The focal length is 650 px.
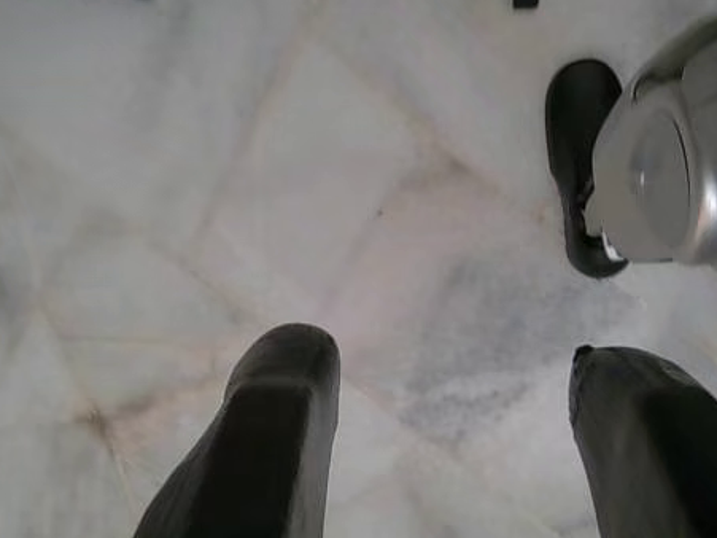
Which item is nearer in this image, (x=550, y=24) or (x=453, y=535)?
(x=550, y=24)

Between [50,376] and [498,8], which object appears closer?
[498,8]

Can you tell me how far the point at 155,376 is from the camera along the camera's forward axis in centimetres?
71.4

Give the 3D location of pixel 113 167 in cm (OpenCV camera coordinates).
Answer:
(-24.4, -10.0, 66.7)

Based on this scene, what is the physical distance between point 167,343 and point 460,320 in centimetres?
31.3

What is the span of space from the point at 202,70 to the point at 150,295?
9.26 inches

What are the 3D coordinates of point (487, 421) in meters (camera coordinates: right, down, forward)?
(0.133, 0.158, 0.658)

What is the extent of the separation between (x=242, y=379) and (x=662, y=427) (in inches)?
1.96

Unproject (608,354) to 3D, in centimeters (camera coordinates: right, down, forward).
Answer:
(3.7, 1.3, 9.3)

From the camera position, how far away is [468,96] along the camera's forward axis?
59.3cm

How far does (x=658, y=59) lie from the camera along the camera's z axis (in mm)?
286

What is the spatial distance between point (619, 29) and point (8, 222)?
0.634m

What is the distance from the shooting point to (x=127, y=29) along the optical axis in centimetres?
63.3

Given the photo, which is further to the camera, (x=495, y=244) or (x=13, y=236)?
(x=13, y=236)

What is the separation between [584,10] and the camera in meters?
0.560

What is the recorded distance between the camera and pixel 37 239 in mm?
702

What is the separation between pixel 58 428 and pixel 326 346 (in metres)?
0.762

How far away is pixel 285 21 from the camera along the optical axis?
606mm

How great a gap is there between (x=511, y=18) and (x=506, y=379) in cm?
34.2

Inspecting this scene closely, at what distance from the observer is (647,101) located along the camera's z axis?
0.276 metres

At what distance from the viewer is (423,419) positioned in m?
0.669
